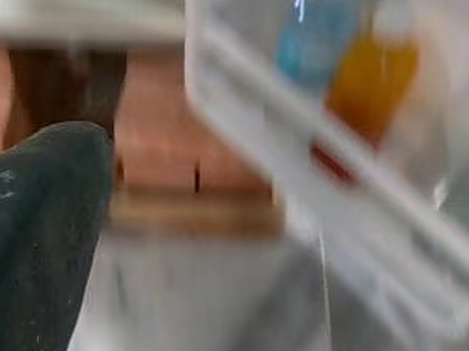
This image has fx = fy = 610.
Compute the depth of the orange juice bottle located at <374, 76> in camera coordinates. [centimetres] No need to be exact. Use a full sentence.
The distance between the lens and the orange juice bottle located at <374, 76> is 46cm.
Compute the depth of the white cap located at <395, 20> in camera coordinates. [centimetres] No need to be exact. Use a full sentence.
The distance between the lens and the white cap located at <395, 20> is 43cm.
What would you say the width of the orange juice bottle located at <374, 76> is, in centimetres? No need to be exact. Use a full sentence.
The span of the orange juice bottle located at <374, 76> from edge to edge is 5cm.
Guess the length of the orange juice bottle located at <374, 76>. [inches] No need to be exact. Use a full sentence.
In the real world, the longest dimension of the orange juice bottle located at <374, 76> is about 4in.
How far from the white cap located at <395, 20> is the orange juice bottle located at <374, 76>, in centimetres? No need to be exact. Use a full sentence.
A string stretched from the orange juice bottle located at <374, 76> to the white cap located at <395, 20> would measure 5cm.
